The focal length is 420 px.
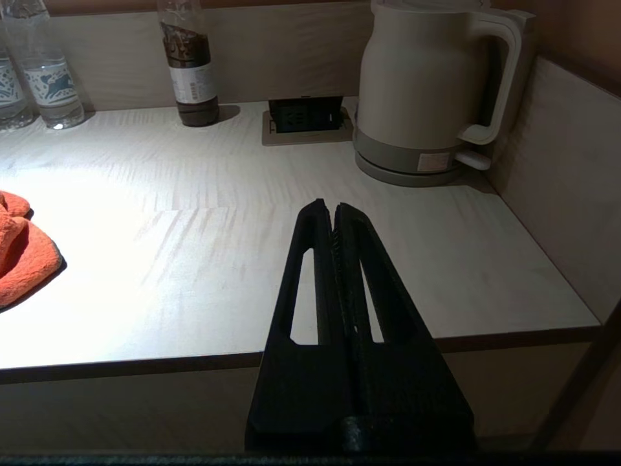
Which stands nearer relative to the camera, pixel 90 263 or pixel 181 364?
pixel 181 364

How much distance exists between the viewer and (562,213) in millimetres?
378

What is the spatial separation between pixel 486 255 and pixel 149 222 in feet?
1.154

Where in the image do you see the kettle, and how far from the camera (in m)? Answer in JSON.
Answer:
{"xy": [423, 83], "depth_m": 0.429}

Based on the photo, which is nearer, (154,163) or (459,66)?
(459,66)

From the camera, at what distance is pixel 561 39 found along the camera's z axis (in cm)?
38.4

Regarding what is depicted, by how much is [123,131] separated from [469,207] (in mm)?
523

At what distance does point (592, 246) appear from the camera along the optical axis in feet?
1.132

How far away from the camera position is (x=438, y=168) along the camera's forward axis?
48.2 centimetres

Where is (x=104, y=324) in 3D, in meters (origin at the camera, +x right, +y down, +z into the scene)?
(-0.171, 0.076, 0.345)

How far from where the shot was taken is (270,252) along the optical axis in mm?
415

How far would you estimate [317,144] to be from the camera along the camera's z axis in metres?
0.590

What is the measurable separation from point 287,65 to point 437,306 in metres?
0.500

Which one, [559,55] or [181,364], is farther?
[559,55]

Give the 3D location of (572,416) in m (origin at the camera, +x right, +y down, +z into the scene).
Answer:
(0.251, 0.175, 0.402)

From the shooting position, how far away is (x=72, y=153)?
596mm

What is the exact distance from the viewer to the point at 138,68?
0.681 m

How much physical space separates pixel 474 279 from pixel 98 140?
21.95 inches
